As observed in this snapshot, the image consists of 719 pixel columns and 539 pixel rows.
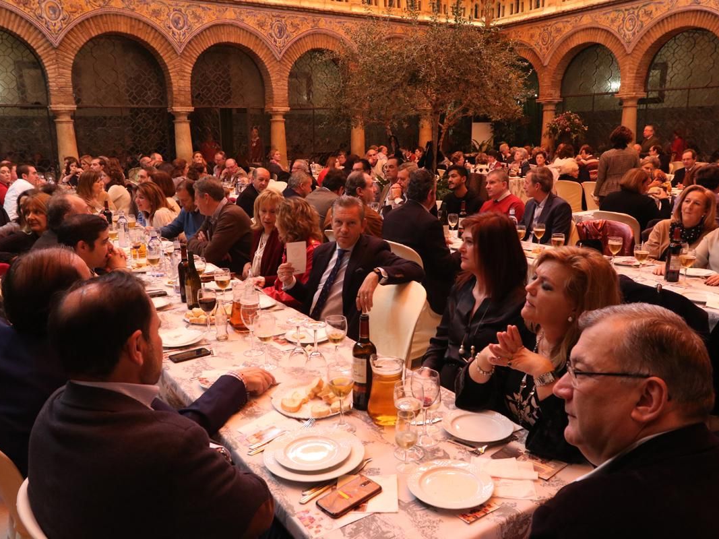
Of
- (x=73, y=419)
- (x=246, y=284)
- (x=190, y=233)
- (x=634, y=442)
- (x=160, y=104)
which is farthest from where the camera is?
(x=160, y=104)

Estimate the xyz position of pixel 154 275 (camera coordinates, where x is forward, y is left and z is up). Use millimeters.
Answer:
(4207, 1484, -41)

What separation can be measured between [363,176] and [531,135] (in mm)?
11973

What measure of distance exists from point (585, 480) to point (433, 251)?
10.6 feet

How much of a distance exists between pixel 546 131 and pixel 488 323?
13.4m

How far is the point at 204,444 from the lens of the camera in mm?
1405

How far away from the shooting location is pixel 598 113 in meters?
14.7

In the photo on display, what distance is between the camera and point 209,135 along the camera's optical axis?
1320 cm

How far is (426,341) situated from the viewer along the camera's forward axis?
155 inches

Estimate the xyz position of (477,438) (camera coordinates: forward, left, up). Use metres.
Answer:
(1.79, -0.36, -0.52)

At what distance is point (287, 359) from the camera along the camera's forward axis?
247cm

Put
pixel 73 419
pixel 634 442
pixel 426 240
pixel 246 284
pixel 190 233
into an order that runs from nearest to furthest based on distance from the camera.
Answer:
1. pixel 634 442
2. pixel 73 419
3. pixel 246 284
4. pixel 426 240
5. pixel 190 233

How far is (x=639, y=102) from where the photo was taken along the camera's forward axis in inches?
542

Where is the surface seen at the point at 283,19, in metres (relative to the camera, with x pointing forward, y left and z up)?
(12.86, 1.69, 5.52)

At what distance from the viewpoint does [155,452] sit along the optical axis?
51.5 inches

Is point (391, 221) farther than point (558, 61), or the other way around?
point (558, 61)

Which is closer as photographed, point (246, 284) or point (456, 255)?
point (246, 284)

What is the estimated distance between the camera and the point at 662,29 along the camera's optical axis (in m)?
12.4

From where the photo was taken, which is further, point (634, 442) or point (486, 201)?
point (486, 201)

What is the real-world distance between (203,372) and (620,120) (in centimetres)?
1430

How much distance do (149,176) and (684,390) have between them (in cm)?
656

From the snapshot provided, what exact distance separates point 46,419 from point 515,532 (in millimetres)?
1193

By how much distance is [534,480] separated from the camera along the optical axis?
160 centimetres
